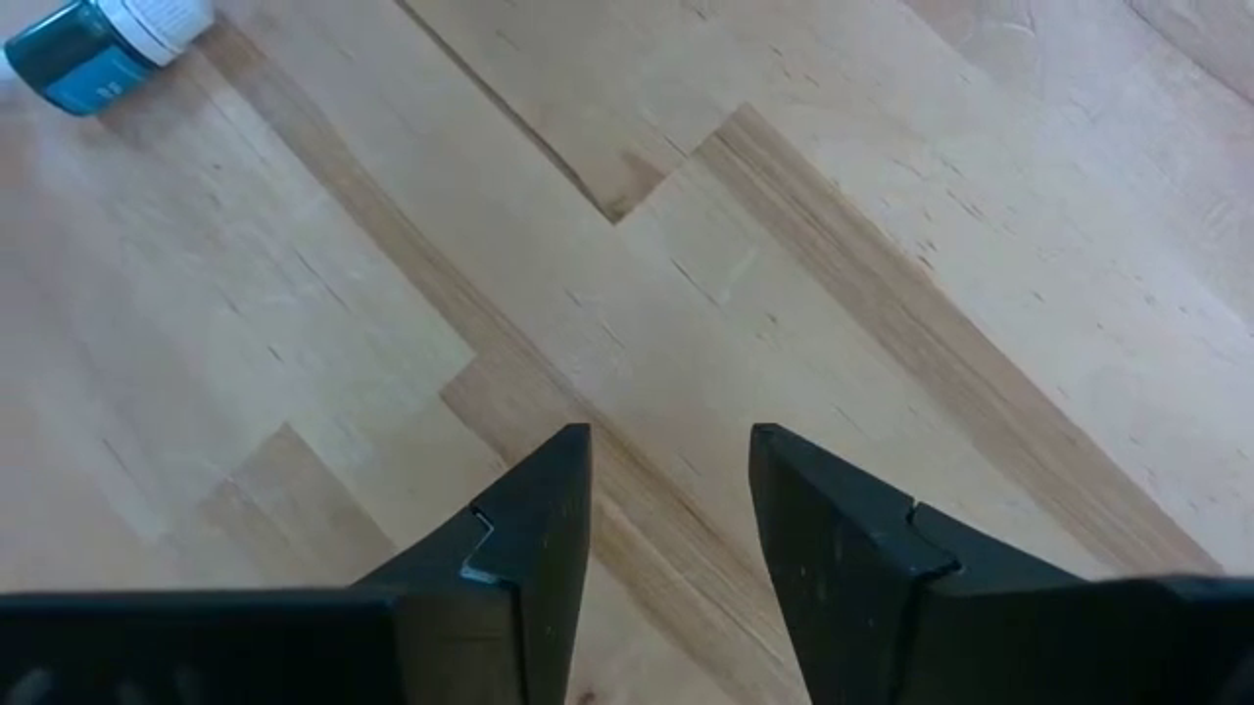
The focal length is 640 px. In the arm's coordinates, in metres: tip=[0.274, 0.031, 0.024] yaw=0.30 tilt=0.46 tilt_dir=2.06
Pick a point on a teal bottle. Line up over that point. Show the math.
Teal bottle: pixel (108, 40)
Going straight down, the gripper lands at: (685, 447)
Offset right in the picture: about -0.127 m
Offset up in the picture: about 0.091 m
Picture right, in the arm's axes = (cos(yaw), sin(yaw)) = (cos(0.30), sin(0.30)) = (0.955, 0.296)
Picture up, in the arm's axes = (-sin(yaw), cos(yaw)) = (-0.296, 0.955)
Move = offset right * picture right + offset up * picture up = -0.127 * (0.955, 0.296) + 0.091 * (-0.296, 0.955) = (-0.148, 0.049) m
Goal = tip + move = (0.274, 0.031) + (-0.148, 0.049) = (0.126, 0.080) m
Length of the move = sqrt((-0.148)^2 + 0.049^2) = 0.156 m
Lined up before moving (within 0.02 m)? 0.156 >= 0.02, so no
